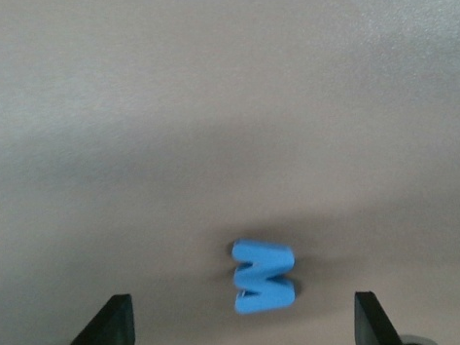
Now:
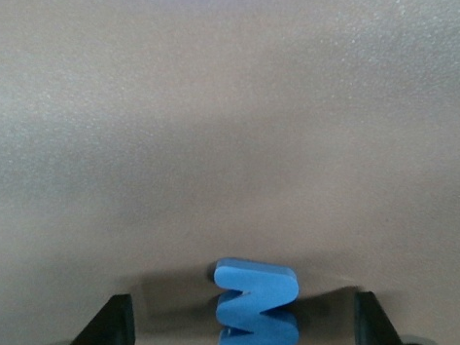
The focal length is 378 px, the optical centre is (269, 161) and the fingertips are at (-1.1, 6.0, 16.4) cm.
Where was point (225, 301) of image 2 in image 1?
[240, 271]
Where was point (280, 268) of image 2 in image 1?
[281, 246]
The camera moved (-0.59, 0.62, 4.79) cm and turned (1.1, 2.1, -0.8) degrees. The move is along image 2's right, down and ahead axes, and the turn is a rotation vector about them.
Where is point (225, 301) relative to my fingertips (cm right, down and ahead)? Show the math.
Match in image 1: (240, 271)
Lens distortion: small
Corrected for the turn = (240, 271) rotated by (-1.1, -2.1, 0.8) degrees = (224, 279)
Parallax in y = 279 - 301 = -22 px
Pixels from centre = 279 - 161 = 118 px
Depth = (focal length * move down - pixels from centre * move ahead) / parallax = (378 * 0.62 - 118 * 4.79) / (-22) = (234.36 - 565.22) / (-22) = -330.86 / (-22) = 15.0 cm
Right of the camera = (x - centre x) * depth / focal length = (225 - 269) * 15.0 / 378 = -1.7 cm
Down from the camera = (y - centre y) * depth / focal length = (301 - 161) * 15.0 / 378 = 5.6 cm
Offset = (right, down, depth) - fingertips = (-1.7, 5.6, 15.0) - (-1.1, 6.0, 16.4) = (-0.6, -0.4, -1.4) cm
Between the fingers? yes
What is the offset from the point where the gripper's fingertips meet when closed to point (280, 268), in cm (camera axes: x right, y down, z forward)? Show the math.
Match in image 1: (281, 246)
Lens distortion: small
Corrected for the turn = (281, 246) rotated by (-1.1, -2.1, 0.8) degrees = (266, 254)
Parallax in x = 266 - 280 = -14 px
Pixels from centre = 266 - 269 = -3 px
Depth = (focal length * move right - pixels from centre * move ahead) / parallax = (378 * (-0.59) - (-3) * 4.79) / (-14) = (-223.02 - (-14.37)) / (-14) = -208.65 / (-14) = 14.9 cm
Right of the camera = (x - centre x) * depth / focal length = (280 - 269) * 14.9 / 378 = 0.4 cm
Down from the camera = (y - centre y) * depth / focal length = (268 - 161) * 14.9 / 378 = 4.2 cm
Offset = (right, down, depth) - fingertips = (0.4, 4.2, 14.9) - (-1.1, 6.0, 16.4) = (1.5, -1.8, -1.5) cm
Between the fingers? no
